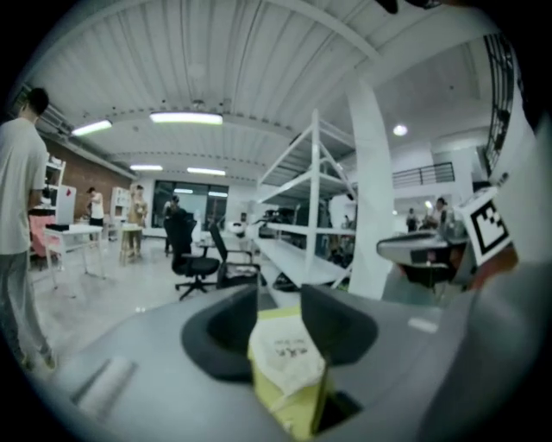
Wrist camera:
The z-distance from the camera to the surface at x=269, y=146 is 10 feet.
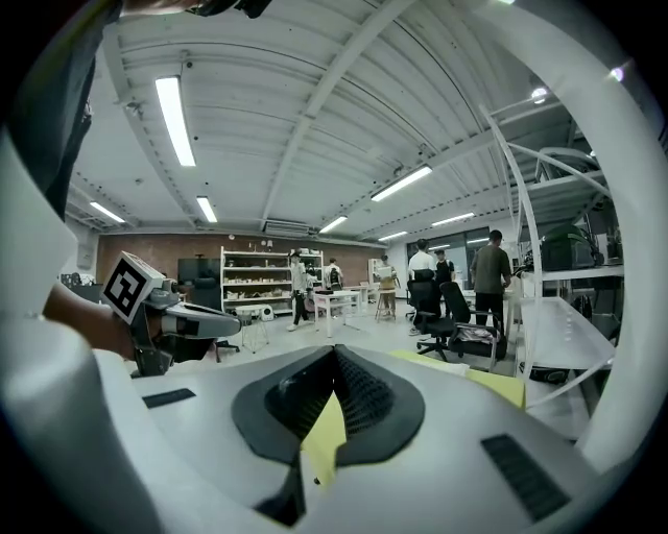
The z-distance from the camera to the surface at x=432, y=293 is 6 feet.
